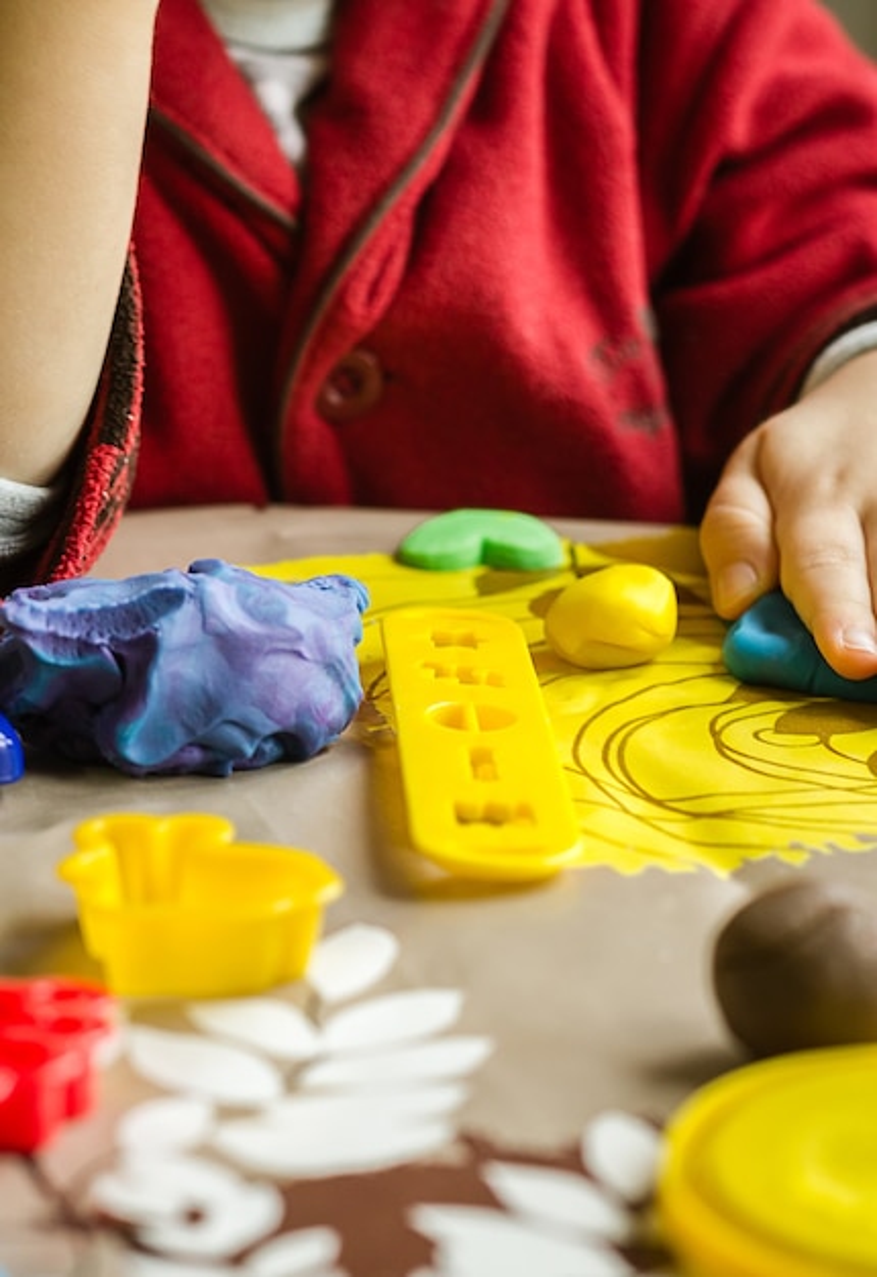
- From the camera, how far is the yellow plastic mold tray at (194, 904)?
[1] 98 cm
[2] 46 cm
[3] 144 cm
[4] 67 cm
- 2
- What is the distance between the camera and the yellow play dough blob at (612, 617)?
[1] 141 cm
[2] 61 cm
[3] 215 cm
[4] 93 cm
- 2
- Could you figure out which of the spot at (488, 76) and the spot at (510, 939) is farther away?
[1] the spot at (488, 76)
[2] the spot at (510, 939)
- 1
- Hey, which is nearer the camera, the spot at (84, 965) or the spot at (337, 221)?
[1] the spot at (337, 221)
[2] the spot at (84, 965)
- 2
